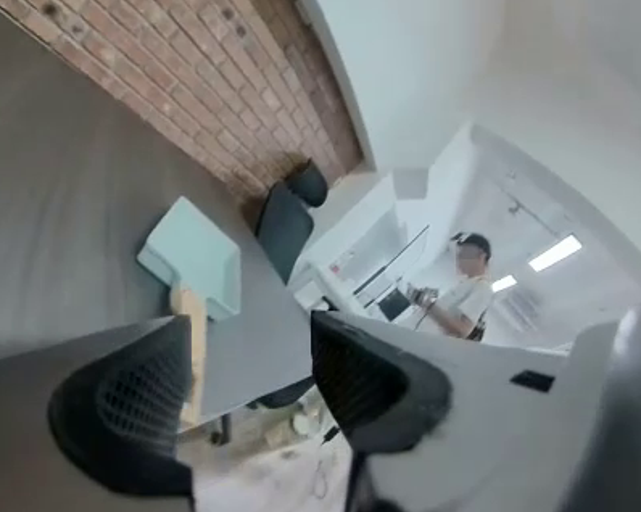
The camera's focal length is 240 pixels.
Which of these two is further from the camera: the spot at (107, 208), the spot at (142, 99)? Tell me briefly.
It's the spot at (142, 99).
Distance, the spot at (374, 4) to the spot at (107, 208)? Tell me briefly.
I get 1.025 metres.
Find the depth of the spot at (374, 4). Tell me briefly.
Depth: 0.598 metres.
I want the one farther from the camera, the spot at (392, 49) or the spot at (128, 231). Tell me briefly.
That's the spot at (392, 49).
